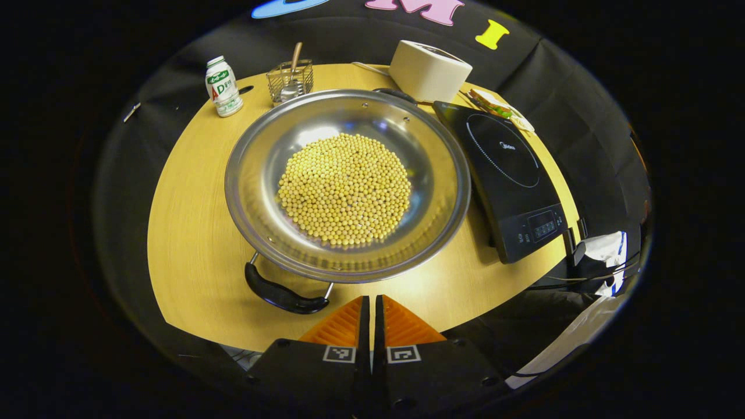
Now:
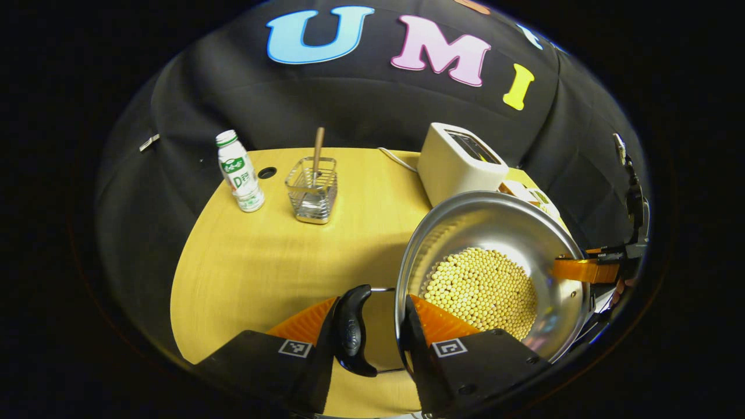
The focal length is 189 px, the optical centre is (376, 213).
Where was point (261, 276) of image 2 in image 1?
hidden
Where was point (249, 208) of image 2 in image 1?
[228, 111]
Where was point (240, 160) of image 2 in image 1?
[225, 72]
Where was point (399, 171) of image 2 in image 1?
[371, 75]
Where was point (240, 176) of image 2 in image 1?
[223, 83]
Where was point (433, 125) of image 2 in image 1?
[402, 41]
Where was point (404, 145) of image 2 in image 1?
[375, 63]
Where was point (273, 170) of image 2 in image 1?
[251, 87]
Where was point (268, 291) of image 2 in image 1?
hidden
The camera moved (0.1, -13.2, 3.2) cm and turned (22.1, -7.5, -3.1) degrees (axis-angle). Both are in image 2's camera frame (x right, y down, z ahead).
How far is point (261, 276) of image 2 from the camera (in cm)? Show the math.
Match in image 1: hidden, so can't triangulate
Estimated depth ≈ 25.2 cm
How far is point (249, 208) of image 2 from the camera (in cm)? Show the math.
Match in image 1: (228, 111)
Lens distortion: too large to triangulate
Estimated depth ≈ 33.1 cm
